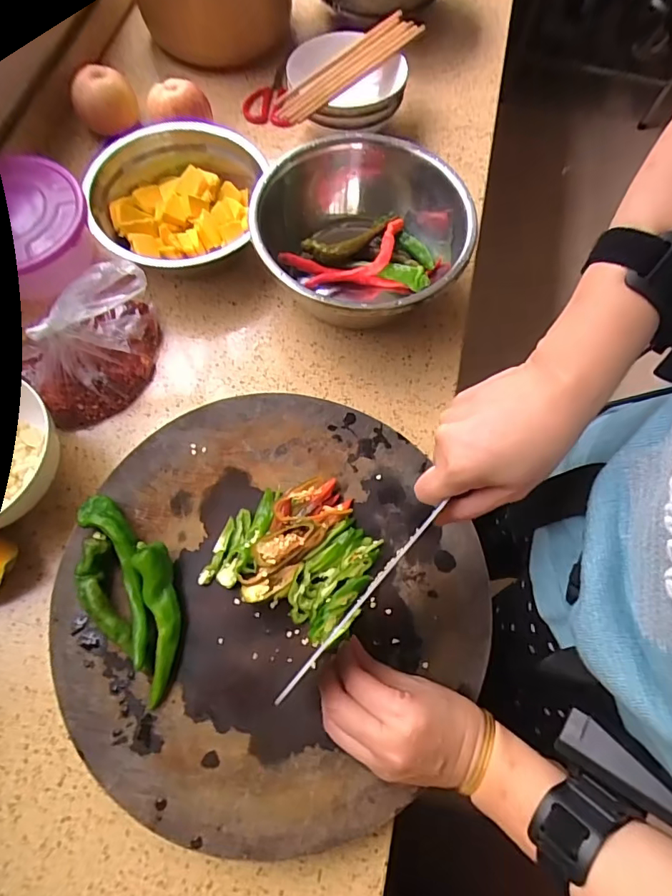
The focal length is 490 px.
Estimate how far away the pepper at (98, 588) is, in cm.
41.0
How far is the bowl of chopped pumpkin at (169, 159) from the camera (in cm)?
58.2
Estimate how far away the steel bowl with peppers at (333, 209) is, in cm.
56.0
